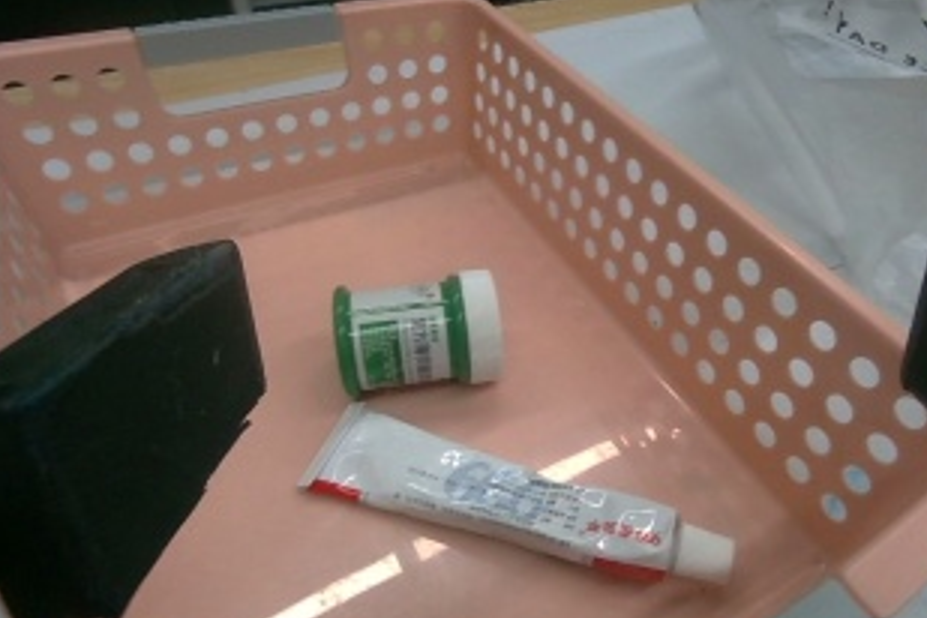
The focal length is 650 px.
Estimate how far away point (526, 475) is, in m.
0.205
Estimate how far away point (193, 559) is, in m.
0.190
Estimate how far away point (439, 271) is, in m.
0.288
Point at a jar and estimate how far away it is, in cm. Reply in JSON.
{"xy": [418, 334], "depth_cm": 21.8}
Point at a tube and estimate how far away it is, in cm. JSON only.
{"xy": [514, 493], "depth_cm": 19.9}
